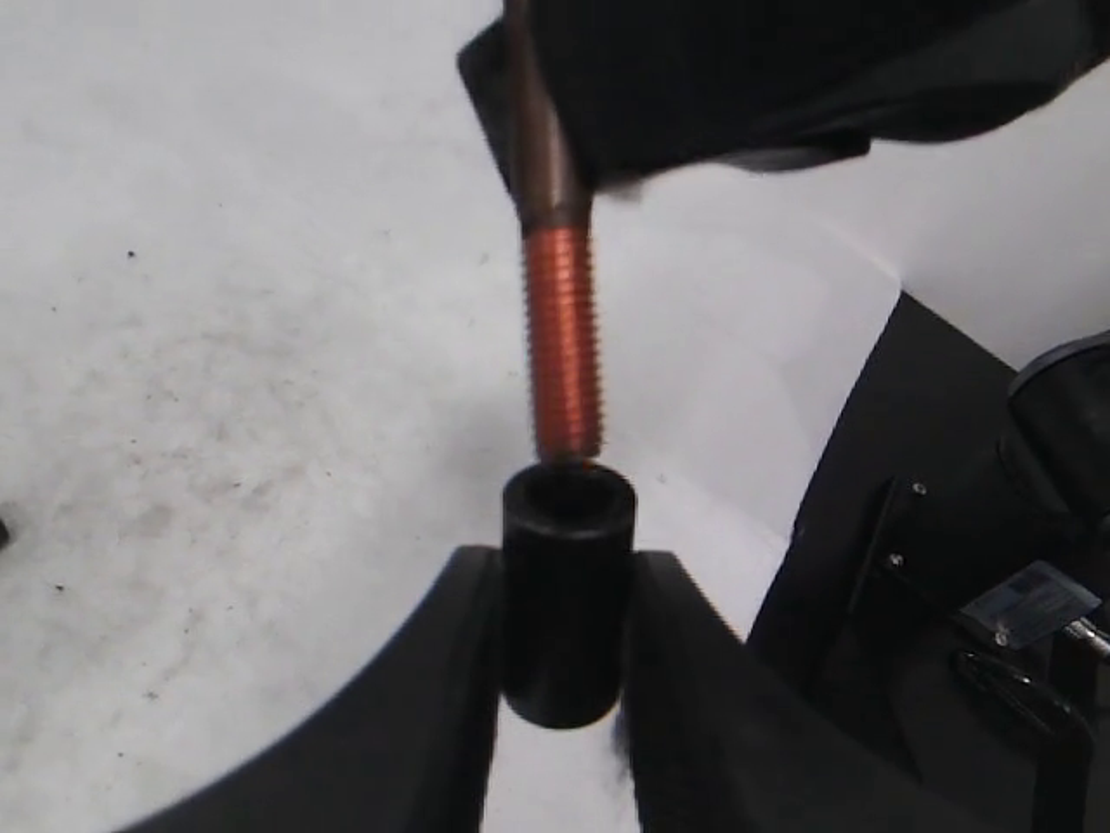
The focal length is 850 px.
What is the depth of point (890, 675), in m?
0.441
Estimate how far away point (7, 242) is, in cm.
41.6
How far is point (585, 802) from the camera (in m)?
0.350
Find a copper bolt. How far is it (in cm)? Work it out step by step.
Pixel: (552, 198)
Edge pixels: (541, 77), (576, 458)
Size in pixels = √((576 − 541)² + (458 − 77)²) = 383 px
Actual size ≈ 4.6 cm
Depth = focal length × actual size ÷ size in pixels = 850 × 4.6 ÷ 383 = 10.2 cm
